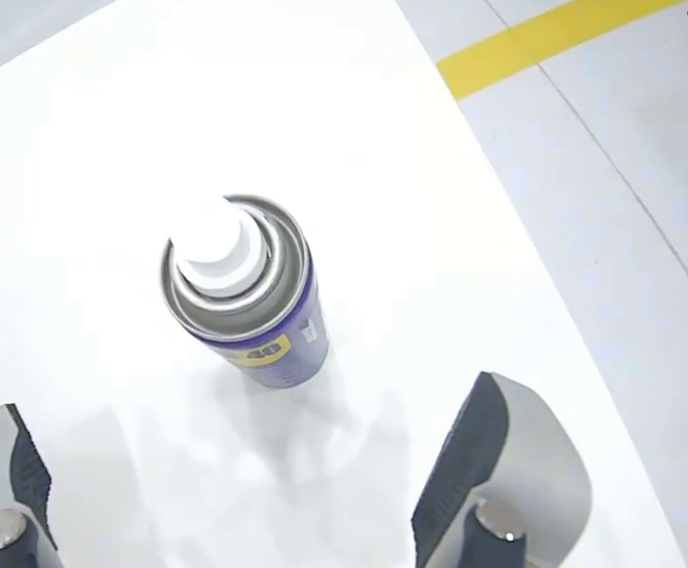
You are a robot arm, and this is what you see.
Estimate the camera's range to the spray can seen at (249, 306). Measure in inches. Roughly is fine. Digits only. 5
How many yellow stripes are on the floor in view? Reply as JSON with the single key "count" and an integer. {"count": 1}
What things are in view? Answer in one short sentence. A blue and yellow can with a white top stands on a white surface between two gripper fingers, with a pale floor and a yellow stripe beyond.
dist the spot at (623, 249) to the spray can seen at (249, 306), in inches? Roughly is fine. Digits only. 33
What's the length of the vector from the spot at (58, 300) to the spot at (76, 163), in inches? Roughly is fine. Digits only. 3
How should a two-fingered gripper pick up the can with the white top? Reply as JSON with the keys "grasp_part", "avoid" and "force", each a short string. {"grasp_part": "the sides of the can's body", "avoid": "pressing down on the white top", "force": "firm but gentle, so the can isn't dented"}
